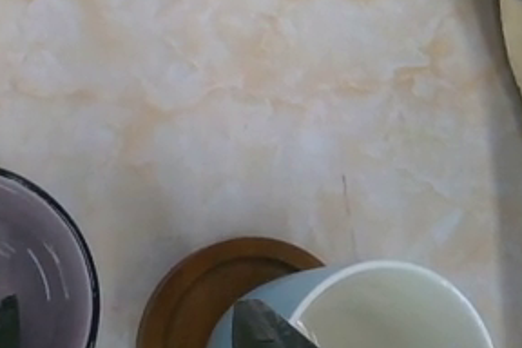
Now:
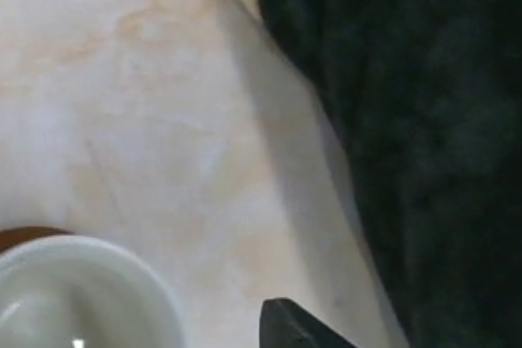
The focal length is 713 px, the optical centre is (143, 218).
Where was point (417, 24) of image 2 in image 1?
out of view
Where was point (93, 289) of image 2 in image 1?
[344, 318]
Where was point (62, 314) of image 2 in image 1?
hidden
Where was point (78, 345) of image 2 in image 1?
out of view
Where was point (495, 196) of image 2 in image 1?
out of view
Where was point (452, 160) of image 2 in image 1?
out of view
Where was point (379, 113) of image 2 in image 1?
out of view
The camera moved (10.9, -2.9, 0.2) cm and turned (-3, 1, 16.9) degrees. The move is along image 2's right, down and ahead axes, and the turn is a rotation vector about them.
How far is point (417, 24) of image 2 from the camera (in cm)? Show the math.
Same point in image 1: out of view, so can't triangulate
Depth by eye ~ 26.5 cm
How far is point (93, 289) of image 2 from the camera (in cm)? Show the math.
Same point in image 1: (344, 318)
Lens distortion: small
Corrected for the turn = (344, 318) rotated by (3, -1, -16.9) degrees = (345, 220)
Parallax in x = 345 - 93 = 252 px
Pixels from centre = 345 - 143 = 202 px
Depth = (focal length * move right - pixels from centre * move ahead) / parallax = (713 * 10.9 - 202 * 0.2) / 252 = (7771.7 - 40.4) / 252 = 7731.3 / 252 = 30.7 cm
